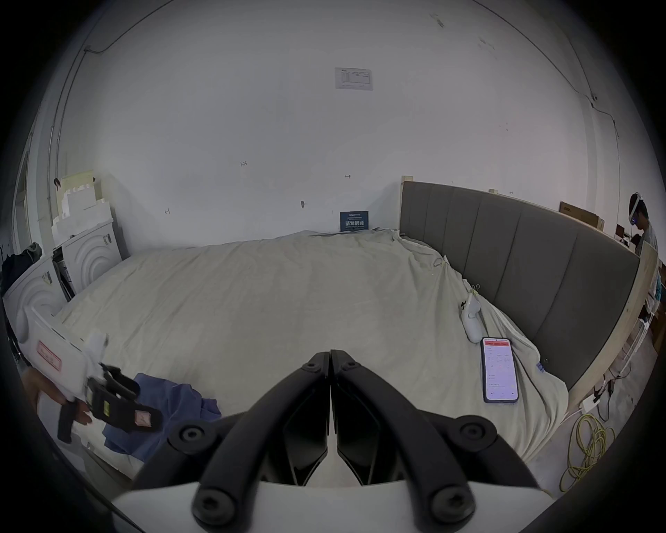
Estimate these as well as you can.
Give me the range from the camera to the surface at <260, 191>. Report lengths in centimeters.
Approximately 106.2 centimeters
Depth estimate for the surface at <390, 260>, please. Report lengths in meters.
Approximately 0.709 meters
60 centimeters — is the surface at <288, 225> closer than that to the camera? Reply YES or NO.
NO
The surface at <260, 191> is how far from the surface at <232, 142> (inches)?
Approximately 14.3 inches
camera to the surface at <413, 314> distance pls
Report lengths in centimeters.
Approximately 45.2 centimeters
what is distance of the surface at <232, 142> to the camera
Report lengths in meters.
Approximately 0.913 meters
